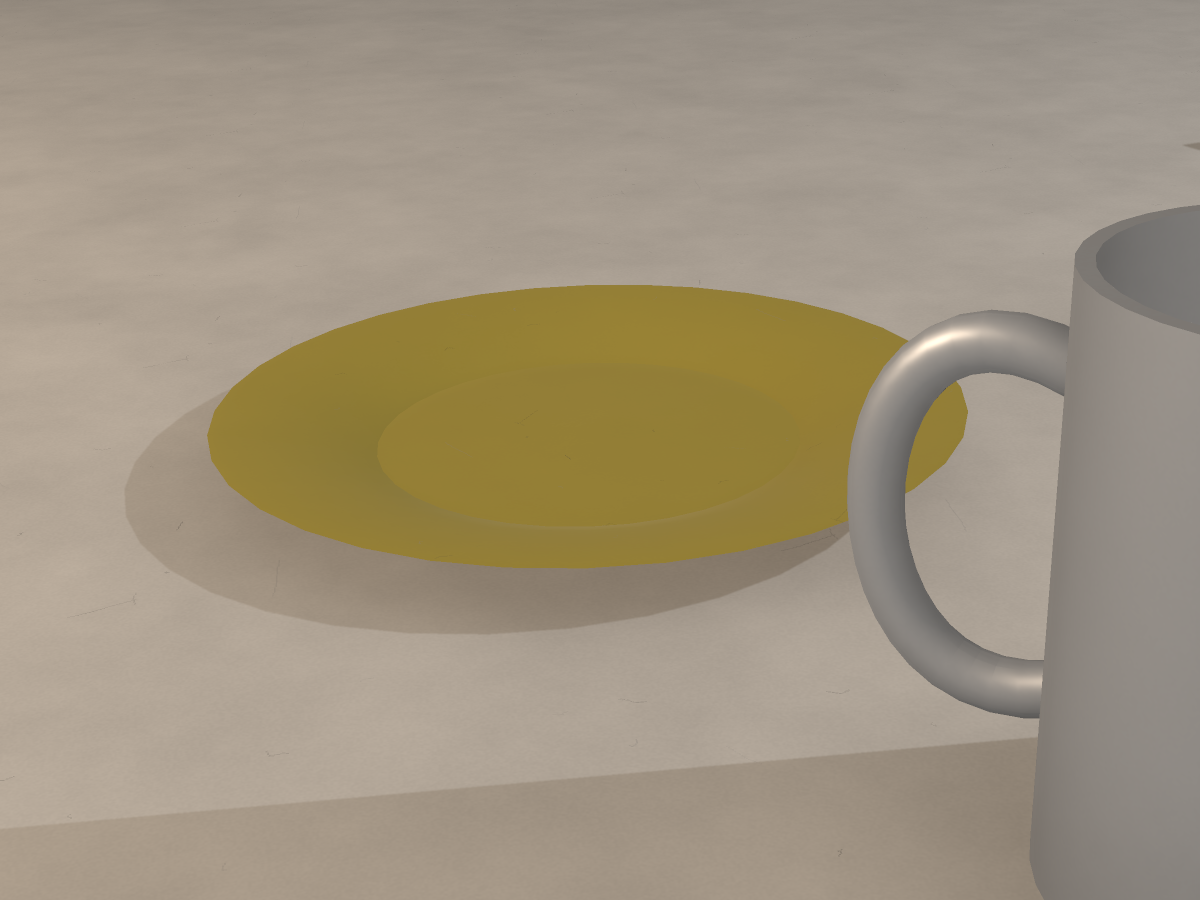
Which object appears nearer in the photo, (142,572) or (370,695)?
(370,695)

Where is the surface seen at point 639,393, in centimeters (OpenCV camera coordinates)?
(1.1, -1.6, 48.8)

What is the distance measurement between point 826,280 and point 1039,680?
1.026 feet

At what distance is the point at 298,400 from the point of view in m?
0.470

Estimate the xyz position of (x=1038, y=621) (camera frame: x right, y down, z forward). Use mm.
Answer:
(92, 36, 370)

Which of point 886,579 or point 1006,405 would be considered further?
point 1006,405

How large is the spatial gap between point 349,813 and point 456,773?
0.071ft

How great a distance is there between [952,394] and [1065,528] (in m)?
0.192

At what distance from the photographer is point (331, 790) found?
32.0 cm

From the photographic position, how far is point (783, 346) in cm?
50.0

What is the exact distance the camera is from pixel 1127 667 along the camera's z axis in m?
0.250

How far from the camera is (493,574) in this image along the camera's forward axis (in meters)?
0.398

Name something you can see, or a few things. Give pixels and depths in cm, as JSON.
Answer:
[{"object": "mug", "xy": [1102, 564], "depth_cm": 25.1}]

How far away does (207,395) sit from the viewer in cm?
50.9

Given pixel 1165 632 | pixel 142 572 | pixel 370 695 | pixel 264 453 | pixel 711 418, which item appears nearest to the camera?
pixel 1165 632

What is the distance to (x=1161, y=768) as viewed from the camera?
250 millimetres

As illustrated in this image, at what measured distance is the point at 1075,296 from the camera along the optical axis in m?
0.254
